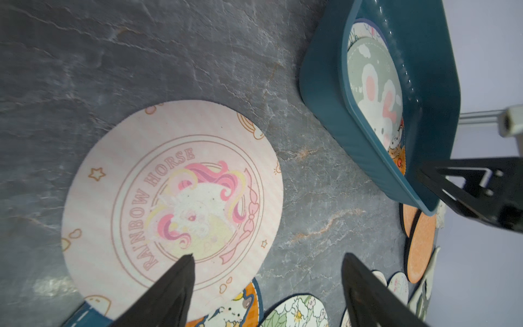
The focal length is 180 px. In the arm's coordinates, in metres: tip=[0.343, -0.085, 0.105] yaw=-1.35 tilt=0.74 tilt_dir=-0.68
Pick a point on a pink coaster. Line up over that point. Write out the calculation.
Pink coaster: pixel (172, 198)
Where the gripper would land: (206, 217)
Error right in the image ≈ -0.028 m
Error up in the image ≈ 0.021 m
Image right, in the arm's axes = (cos(yaw), sin(yaw)) = (cos(-1.35), sin(-1.35)) = (0.219, -0.976)
Image up, in the arm's axes = (-sin(yaw), cos(yaw)) = (0.976, 0.219)
Move = error right * image right + error up * image up = -0.028 * (0.219, -0.976) + 0.021 * (0.976, 0.219) = (0.014, 0.032) m
Target = tip + move = (0.343, -0.085) + (0.014, 0.032) = (0.357, -0.053) m
Length of the move = sqrt(0.014^2 + 0.032^2) = 0.035 m
Lined up before moving (within 0.02 m)? 0.035 >= 0.02, so no
